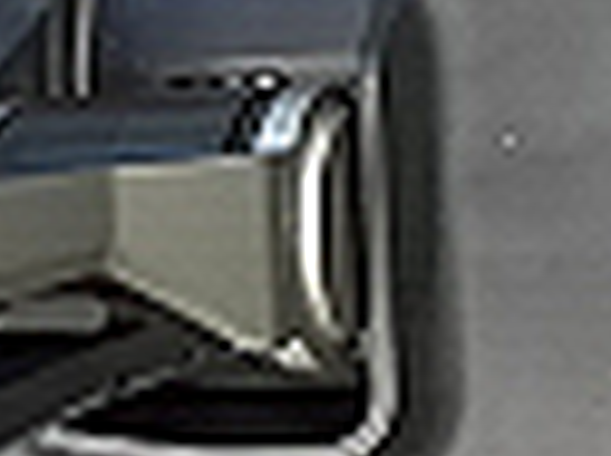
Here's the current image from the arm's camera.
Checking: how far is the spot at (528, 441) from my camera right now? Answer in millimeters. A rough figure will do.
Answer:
413 millimetres
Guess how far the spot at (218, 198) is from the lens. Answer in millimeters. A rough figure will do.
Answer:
308 millimetres
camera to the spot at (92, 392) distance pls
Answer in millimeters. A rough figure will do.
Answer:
260 millimetres
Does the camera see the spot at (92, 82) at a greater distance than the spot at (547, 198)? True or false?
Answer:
True
